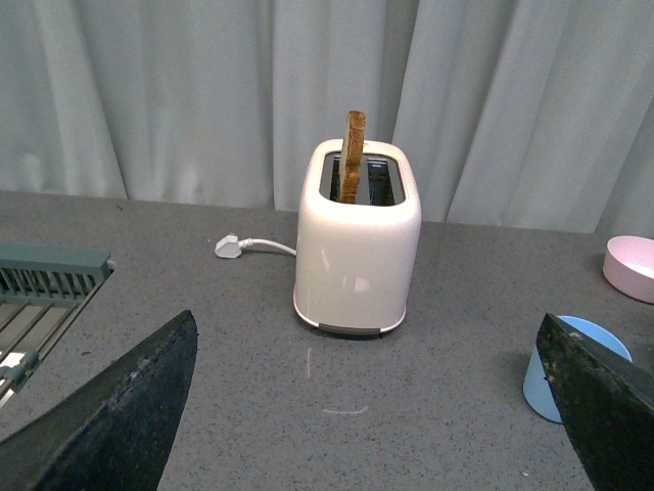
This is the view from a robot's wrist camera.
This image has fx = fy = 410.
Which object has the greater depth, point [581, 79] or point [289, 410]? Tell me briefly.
point [581, 79]

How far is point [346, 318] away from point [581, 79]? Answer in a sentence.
My estimate is 49 centimeters.

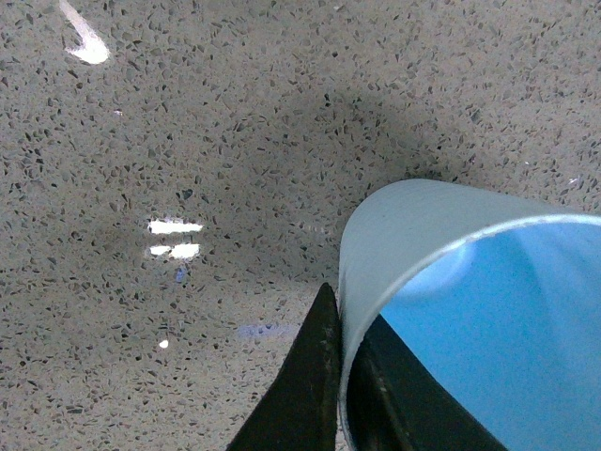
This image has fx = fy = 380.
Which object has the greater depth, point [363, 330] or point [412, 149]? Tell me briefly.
point [412, 149]

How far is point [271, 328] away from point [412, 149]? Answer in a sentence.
My estimate is 9 centimeters.

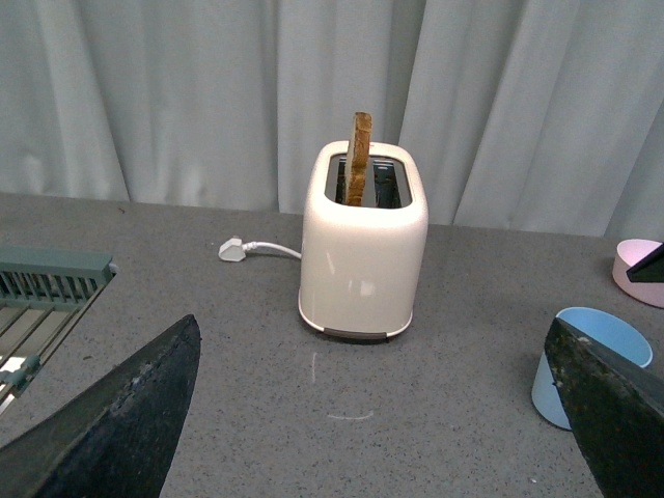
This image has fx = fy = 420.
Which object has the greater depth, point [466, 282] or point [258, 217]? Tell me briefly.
point [258, 217]

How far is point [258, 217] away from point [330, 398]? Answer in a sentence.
My estimate is 39 centimeters.

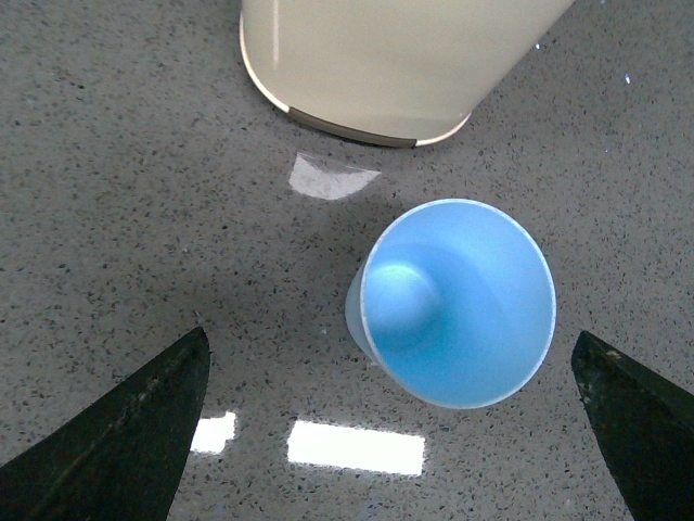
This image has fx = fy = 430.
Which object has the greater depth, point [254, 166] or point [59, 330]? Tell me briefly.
point [254, 166]

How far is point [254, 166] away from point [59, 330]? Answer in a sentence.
My estimate is 12 centimeters.

